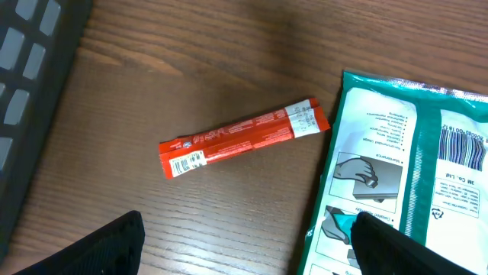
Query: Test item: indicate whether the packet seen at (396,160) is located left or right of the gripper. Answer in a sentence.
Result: I'd say right.
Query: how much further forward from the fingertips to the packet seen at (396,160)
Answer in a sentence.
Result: I'd say 103 millimetres.
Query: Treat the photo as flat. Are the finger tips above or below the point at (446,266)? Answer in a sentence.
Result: In the photo, the finger tips are above the point at (446,266).
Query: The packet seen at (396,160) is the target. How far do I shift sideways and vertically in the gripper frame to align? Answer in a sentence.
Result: It's 125 millimetres to the right and 33 millimetres down in the gripper's frame.
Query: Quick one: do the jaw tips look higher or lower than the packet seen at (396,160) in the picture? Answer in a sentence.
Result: The jaw tips are lower in the picture.
